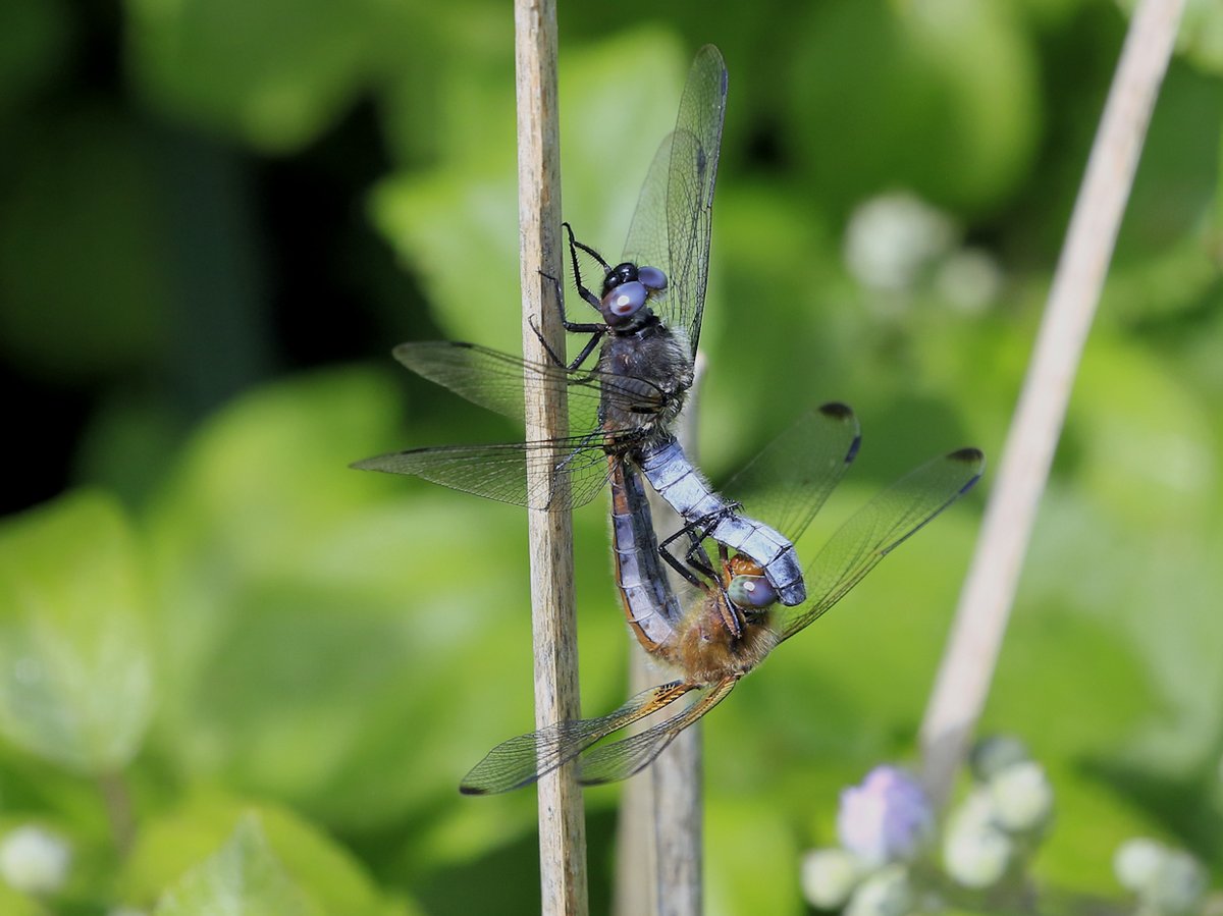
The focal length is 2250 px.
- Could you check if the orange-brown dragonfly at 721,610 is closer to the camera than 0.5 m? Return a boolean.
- true
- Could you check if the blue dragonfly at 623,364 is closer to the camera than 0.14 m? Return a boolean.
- false
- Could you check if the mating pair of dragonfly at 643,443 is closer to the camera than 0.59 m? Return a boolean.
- true
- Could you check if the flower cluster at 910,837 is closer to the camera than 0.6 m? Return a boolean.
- true
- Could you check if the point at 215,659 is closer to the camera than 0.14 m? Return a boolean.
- false
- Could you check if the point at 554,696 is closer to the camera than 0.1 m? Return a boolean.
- false
